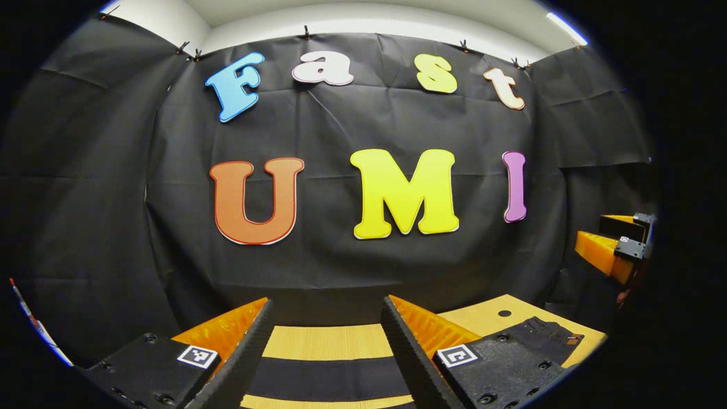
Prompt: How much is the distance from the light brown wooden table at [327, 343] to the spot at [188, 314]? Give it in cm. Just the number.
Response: 55.6

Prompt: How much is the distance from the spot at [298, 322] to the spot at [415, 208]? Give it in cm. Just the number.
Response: 56.3

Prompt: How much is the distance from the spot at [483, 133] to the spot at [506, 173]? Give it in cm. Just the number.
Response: 18.0

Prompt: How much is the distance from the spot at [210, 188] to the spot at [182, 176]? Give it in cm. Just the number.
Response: 12.4

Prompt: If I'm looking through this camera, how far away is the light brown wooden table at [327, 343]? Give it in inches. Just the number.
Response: 20.3

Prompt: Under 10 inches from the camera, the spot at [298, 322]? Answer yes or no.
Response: no

